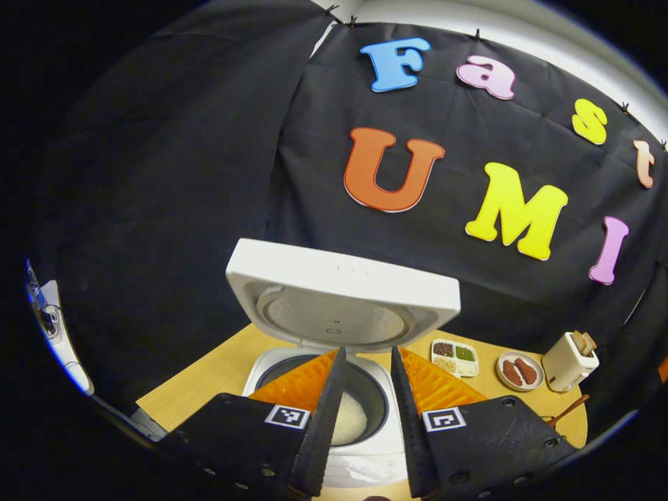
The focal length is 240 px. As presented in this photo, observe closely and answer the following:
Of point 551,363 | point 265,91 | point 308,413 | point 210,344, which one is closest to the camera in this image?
point 308,413

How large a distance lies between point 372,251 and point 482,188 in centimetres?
43.6

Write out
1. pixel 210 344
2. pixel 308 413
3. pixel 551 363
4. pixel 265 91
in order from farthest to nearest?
pixel 210 344 → pixel 265 91 → pixel 551 363 → pixel 308 413

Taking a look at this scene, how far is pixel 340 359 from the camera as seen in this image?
13.6cm

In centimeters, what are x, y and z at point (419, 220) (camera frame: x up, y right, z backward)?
(10.9, 26.9, -69.5)

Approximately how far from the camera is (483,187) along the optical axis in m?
0.593

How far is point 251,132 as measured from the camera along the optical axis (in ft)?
2.113

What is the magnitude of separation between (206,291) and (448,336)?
82.7cm

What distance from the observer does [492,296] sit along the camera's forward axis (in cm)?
64.4

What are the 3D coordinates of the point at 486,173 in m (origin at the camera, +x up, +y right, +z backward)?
(0.283, 0.465, -0.578)

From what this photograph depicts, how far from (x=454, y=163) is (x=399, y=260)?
1.340ft

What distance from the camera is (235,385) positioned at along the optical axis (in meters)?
0.348

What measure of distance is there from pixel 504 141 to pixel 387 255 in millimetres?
605

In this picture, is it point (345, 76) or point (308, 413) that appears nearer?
point (308, 413)

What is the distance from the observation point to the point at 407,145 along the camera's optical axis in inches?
25.67

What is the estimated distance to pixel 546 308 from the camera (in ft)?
1.830

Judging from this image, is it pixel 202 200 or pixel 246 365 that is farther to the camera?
pixel 202 200

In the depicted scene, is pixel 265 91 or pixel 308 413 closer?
pixel 308 413

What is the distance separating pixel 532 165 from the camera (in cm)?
49.6

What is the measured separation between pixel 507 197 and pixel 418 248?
13.92 inches

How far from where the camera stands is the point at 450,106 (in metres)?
0.559

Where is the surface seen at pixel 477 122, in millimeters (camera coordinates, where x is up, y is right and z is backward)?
(488, 441, -542)

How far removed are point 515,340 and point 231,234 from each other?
1152mm
